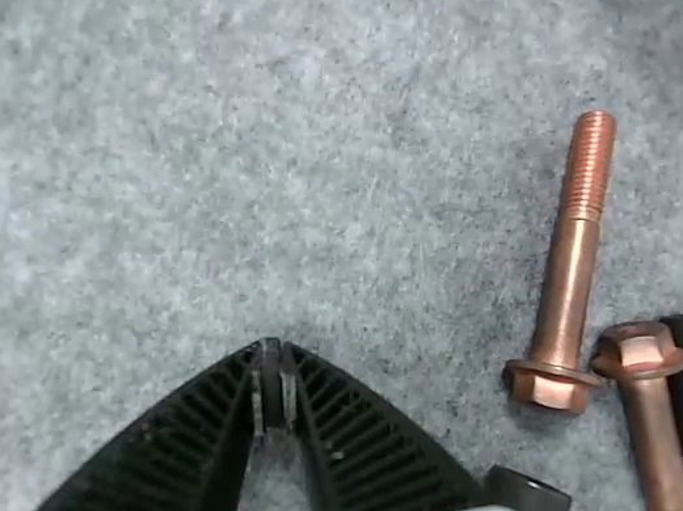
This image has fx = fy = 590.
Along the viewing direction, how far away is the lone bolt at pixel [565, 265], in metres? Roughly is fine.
about 0.14 metres
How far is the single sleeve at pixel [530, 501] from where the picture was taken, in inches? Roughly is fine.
about 5 inches
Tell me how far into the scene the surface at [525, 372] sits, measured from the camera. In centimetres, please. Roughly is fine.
about 14 centimetres
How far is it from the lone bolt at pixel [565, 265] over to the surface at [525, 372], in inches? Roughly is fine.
about 1 inch
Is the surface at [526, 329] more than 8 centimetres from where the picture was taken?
yes
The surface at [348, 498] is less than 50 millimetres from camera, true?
no
